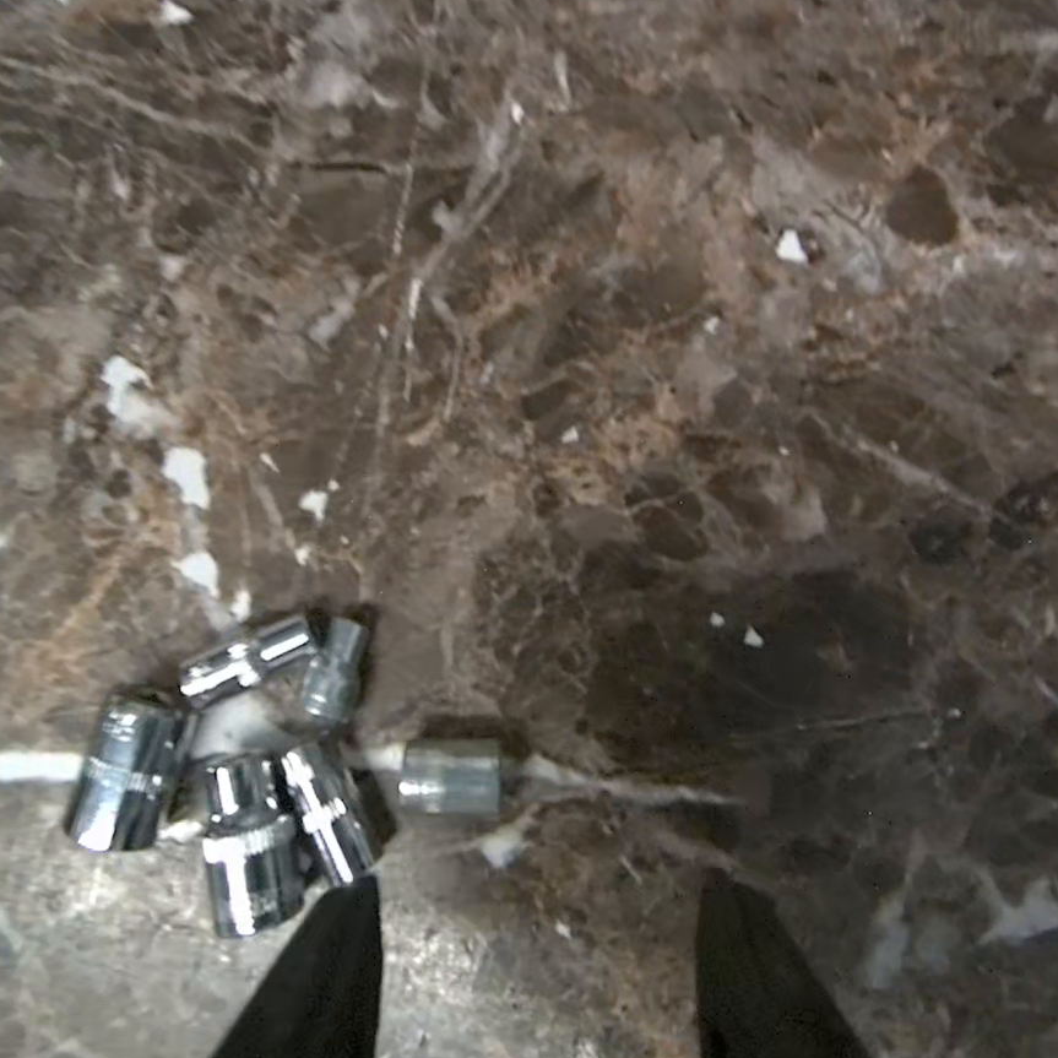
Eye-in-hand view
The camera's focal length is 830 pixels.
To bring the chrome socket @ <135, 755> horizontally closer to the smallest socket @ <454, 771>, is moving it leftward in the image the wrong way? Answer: Yes.
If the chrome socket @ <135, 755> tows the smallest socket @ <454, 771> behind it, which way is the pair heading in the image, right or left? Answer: Left.
